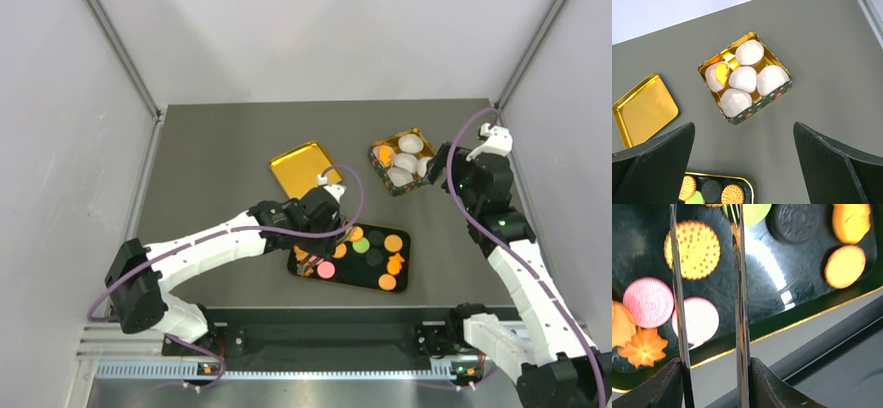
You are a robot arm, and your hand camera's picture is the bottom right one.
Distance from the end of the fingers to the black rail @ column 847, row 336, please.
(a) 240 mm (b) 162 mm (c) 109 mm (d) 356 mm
a
